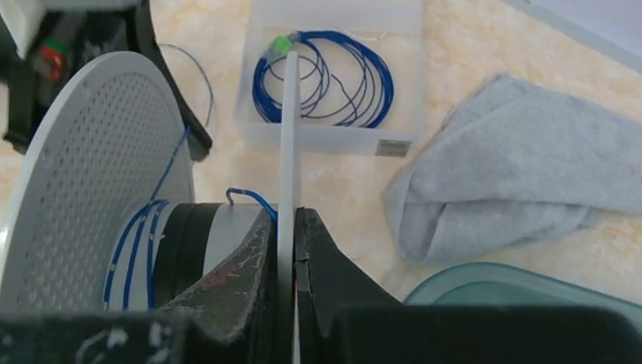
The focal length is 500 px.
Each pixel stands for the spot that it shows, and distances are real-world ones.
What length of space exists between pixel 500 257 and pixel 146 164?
0.358 meters

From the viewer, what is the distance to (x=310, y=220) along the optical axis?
0.130 metres

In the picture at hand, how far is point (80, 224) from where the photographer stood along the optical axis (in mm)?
148

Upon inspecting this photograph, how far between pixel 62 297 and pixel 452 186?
371mm

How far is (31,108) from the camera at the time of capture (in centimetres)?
21.6

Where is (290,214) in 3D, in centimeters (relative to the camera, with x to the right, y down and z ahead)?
(-0.8, 0.8, 12.5)

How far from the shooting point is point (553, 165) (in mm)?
448

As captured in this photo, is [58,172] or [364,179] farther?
[364,179]

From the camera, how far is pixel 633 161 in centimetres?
48.5

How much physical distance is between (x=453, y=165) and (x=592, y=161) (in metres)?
0.133

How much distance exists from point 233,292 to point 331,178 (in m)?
0.406

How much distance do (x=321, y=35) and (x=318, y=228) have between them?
439mm

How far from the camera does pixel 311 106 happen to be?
0.508 metres

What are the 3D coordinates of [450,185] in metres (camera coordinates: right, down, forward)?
(0.117, 0.003, 0.457)

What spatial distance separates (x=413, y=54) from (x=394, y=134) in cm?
12.8

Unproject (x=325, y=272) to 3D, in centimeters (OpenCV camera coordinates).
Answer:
(0.1, 1.7, 9.4)

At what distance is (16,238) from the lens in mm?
115

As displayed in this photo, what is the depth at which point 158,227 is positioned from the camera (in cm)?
18.5

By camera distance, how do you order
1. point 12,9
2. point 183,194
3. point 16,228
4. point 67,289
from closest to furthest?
point 16,228
point 67,289
point 12,9
point 183,194

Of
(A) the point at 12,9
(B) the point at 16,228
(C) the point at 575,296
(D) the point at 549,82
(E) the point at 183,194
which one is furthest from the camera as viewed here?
(D) the point at 549,82

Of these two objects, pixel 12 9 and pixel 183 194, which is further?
pixel 183 194

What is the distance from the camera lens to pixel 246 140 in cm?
48.9
